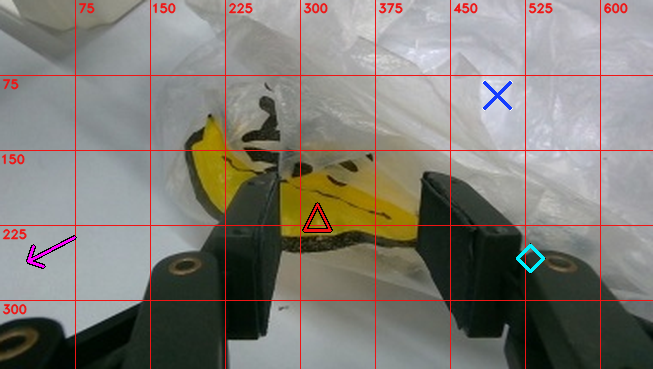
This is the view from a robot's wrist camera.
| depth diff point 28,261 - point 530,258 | 129 millimeters. |
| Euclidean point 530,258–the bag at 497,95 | 155 millimeters. |
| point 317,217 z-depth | 139 millimeters. |
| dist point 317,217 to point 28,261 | 172 millimeters. |
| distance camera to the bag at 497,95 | 202 millimeters. |
